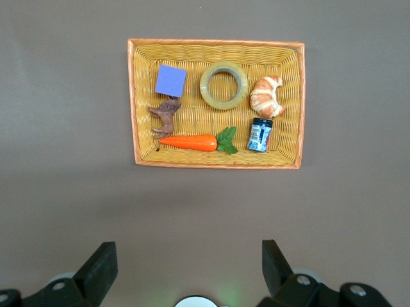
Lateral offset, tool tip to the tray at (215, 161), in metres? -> Approximately 0.037 m to the right.
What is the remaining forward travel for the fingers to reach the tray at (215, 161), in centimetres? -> Around 43.5 cm forward.
